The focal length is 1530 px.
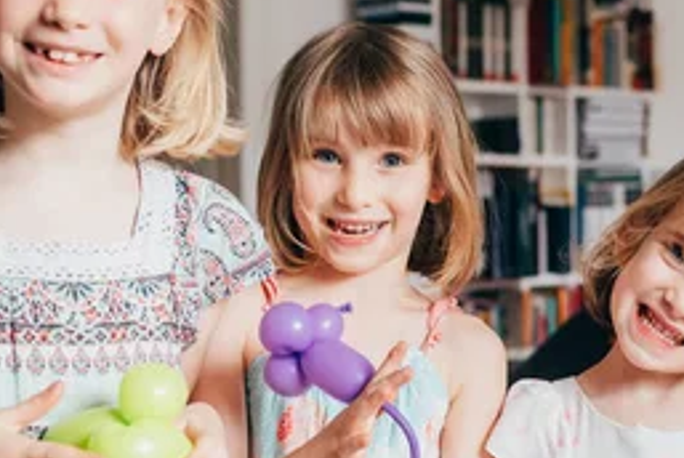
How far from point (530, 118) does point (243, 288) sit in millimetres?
4280

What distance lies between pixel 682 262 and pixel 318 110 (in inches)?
14.8

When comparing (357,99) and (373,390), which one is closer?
(373,390)

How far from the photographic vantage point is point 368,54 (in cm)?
147

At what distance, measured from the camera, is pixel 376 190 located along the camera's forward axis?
4.70 feet

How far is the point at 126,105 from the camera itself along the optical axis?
4.03 ft

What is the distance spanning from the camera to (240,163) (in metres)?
4.67

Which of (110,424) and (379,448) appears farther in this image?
(379,448)

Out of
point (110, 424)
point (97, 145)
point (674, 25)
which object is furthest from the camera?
point (674, 25)

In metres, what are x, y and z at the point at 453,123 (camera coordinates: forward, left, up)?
(1.48, -0.11, 0.10)

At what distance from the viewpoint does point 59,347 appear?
1093 mm

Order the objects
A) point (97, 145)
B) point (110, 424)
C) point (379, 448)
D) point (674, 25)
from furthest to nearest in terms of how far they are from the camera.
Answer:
point (674, 25) → point (379, 448) → point (97, 145) → point (110, 424)

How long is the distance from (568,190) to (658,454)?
4.08 metres

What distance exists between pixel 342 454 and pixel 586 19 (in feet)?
15.0

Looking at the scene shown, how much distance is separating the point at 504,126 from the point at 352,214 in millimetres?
3864

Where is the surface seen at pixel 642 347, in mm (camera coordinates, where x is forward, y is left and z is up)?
(1422, -283, -111)

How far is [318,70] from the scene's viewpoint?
147 centimetres

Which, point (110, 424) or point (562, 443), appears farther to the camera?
point (562, 443)

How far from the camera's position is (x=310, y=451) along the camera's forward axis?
1141 mm

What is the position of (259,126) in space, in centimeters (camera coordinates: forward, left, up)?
(462, 25, 31)

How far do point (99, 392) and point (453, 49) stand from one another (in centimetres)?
413

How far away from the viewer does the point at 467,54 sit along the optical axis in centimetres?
516

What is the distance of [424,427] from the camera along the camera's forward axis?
4.64ft
